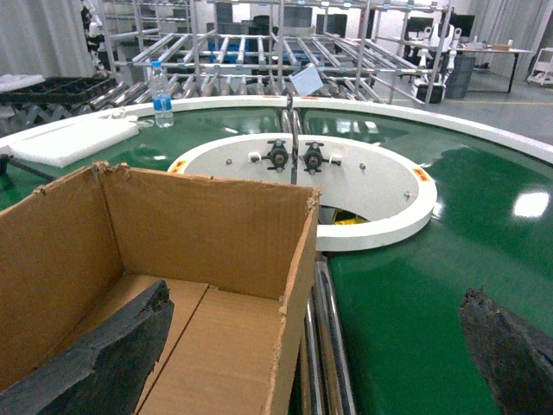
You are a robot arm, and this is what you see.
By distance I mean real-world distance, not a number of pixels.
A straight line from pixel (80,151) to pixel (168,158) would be 24 centimetres long.
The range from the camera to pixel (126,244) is 51 centimetres.
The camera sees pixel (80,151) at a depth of 97 centimetres.
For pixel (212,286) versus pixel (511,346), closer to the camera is pixel (511,346).
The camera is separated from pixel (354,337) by 47 centimetres.
